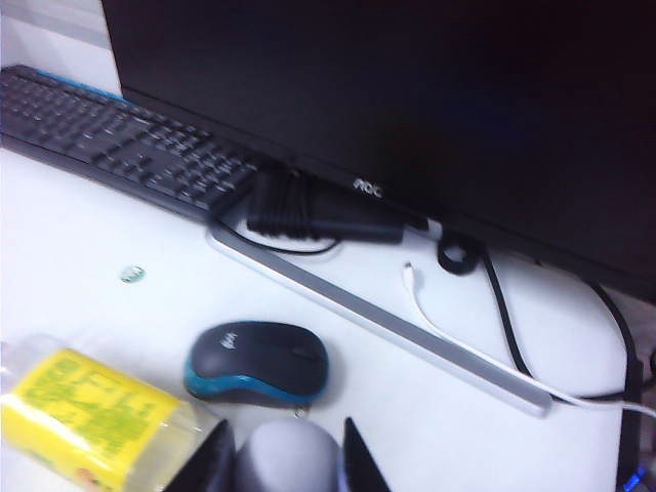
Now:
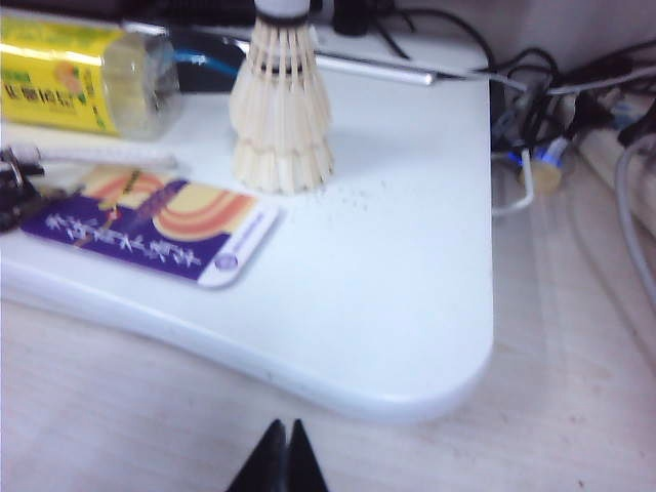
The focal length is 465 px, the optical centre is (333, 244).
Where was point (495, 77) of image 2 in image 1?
[630, 406]
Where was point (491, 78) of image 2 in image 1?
[625, 406]
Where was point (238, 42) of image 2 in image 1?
[318, 294]
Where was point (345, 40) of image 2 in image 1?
[447, 279]
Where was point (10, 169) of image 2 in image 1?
out of view
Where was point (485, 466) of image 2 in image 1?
out of view
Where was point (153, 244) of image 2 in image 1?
out of view
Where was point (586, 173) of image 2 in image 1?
out of view
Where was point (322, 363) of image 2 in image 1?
out of view
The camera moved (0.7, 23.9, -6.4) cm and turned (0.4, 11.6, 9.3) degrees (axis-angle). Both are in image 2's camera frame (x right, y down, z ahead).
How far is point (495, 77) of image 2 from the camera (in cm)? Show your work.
Match in image 1: (630, 406)
Lens distortion: small
Corrected for the turn = (630, 406) rotated by (-0.4, -11.6, -9.3) degrees = (531, 355)
Shift in y = 355 - 77 = 278 px
Pixels from centre = 355 - 244 = 111 px
Depth = (focal length · move down - pixels from centre · move ahead) / shift = (465 · 23.9 - 111 · (-6.4)) / 278 = (11113.5 - (-710.4)) / 278 = 11823.9 / 278 = 42.5 cm
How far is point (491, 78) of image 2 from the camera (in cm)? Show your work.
Match in image 1: (625, 406)
Lens distortion: small
Corrected for the turn = (625, 406) rotated by (-0.4, -11.6, -9.3) degrees = (527, 356)
Shift in y = 356 - 78 = 278 px
Pixels from centre = 356 - 244 = 112 px
Depth = (focal length · move down - pixels from centre · move ahead) / shift = (465 · 23.9 - 112 · (-6.4)) / 278 = (11113.5 - (-716.8)) / 278 = 11830.3 / 278 = 42.6 cm
